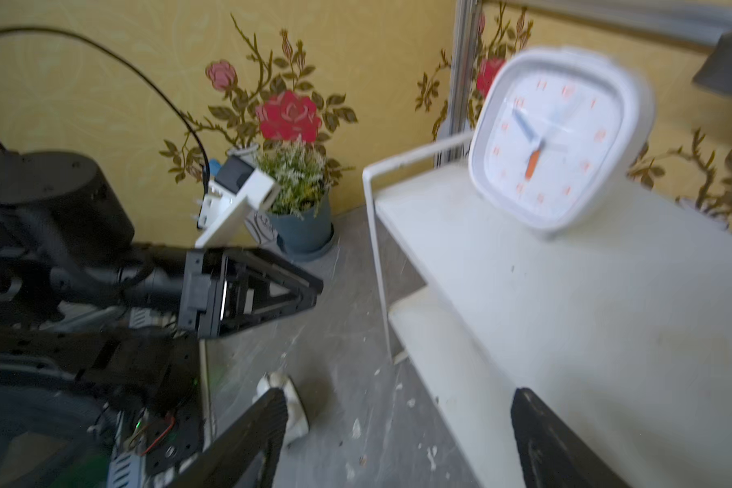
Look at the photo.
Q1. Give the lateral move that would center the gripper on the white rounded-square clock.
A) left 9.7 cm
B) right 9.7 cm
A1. B)

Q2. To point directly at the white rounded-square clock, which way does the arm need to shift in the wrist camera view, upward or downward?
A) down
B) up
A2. B)

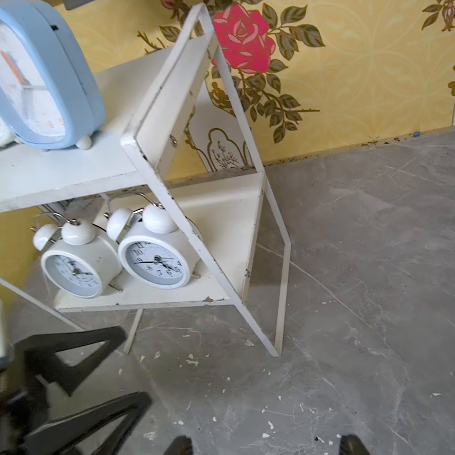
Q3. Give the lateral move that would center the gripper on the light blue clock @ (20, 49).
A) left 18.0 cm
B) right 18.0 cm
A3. A)

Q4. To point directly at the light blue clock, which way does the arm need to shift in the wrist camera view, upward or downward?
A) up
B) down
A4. A)

